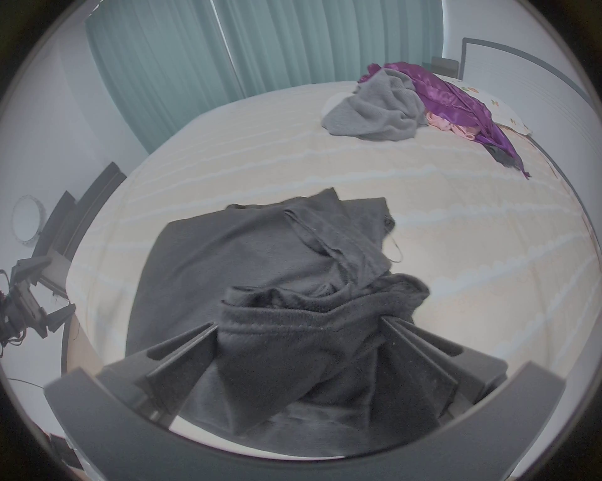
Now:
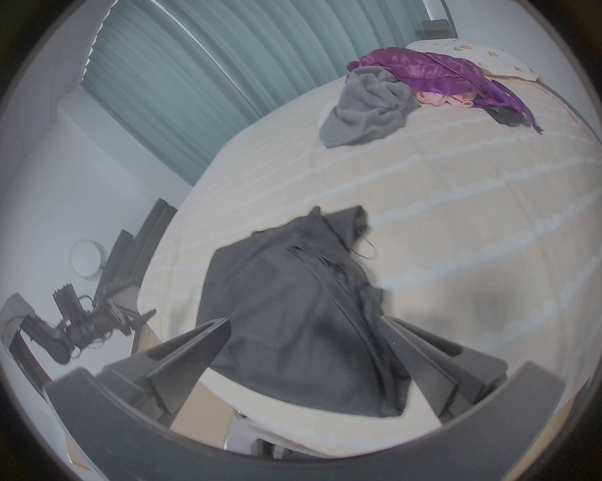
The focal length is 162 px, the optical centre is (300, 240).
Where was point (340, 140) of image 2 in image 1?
[350, 129]
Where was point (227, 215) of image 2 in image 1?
[189, 184]
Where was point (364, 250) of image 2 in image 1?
[388, 249]
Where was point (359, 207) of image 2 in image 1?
[384, 200]
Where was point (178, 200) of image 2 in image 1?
[131, 167]
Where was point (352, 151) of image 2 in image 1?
[362, 144]
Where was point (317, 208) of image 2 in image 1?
[330, 190]
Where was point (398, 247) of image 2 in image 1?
[426, 252]
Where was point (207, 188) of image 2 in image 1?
[169, 154]
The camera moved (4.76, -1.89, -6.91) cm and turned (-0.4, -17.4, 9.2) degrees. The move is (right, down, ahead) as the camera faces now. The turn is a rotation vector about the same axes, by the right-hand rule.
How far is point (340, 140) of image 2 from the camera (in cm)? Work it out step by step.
In image 1: (350, 129)
Lens distortion: too large to triangulate
Estimated depth ≈ 28.1 cm
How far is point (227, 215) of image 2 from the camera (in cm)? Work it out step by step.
In image 1: (189, 184)
Lens distortion: too large to triangulate
Estimated depth ≈ 40.4 cm
